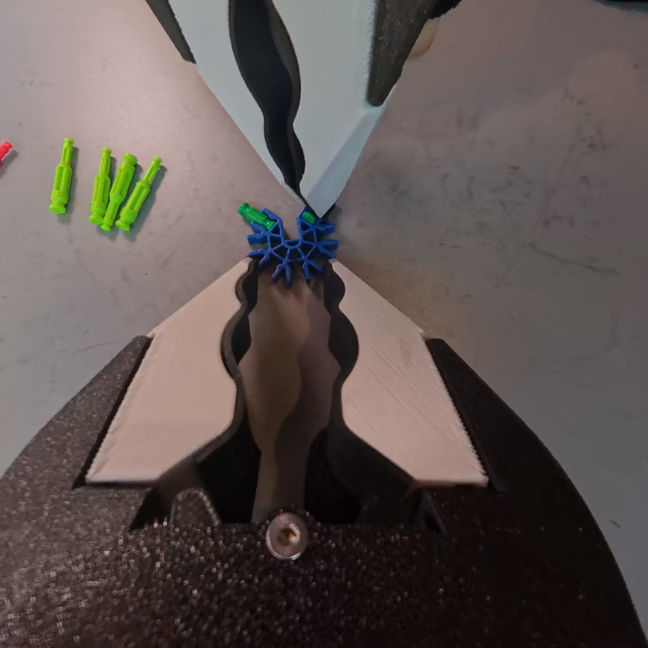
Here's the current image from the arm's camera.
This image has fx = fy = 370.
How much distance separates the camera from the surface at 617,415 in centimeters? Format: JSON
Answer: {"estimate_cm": 14.9}
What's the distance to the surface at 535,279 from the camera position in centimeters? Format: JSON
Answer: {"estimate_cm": 15.9}
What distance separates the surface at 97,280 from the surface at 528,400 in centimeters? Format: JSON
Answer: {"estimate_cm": 17.9}
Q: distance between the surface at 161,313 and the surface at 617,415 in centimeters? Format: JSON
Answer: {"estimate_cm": 17.9}
